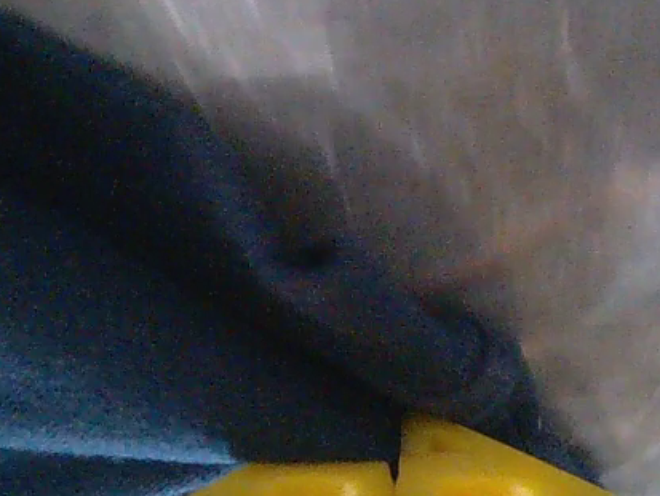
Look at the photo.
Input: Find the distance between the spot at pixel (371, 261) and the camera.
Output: 81 millimetres.
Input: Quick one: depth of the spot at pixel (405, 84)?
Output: 63 millimetres.
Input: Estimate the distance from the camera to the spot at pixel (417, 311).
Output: 82 millimetres.
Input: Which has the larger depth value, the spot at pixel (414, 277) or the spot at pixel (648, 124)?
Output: The spot at pixel (414, 277).
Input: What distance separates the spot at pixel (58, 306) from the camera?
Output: 75 millimetres.
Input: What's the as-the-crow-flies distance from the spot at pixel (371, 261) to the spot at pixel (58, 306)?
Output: 37 millimetres.
